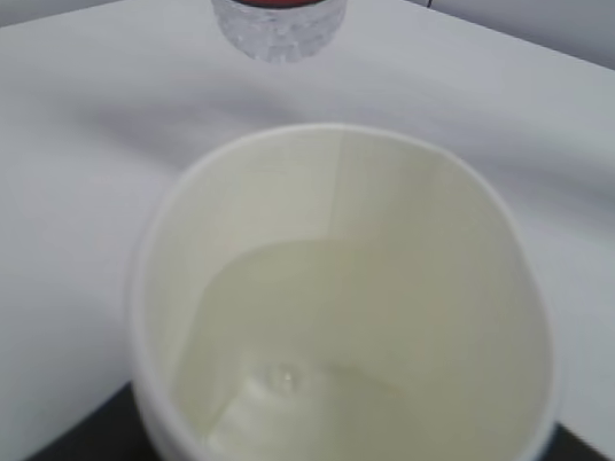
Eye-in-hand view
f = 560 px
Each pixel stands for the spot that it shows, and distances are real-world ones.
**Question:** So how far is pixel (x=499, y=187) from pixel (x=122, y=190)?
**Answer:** 20.8 cm

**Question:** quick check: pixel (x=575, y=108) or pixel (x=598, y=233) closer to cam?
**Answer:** pixel (x=598, y=233)

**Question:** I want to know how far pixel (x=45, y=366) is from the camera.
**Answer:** 18.9 cm

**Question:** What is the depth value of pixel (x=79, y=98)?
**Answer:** 32.9 cm

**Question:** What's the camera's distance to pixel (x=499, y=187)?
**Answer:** 32.8 cm

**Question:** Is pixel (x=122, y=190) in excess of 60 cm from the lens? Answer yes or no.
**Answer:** no

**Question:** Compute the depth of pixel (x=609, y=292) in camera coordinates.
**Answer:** 26.7 cm

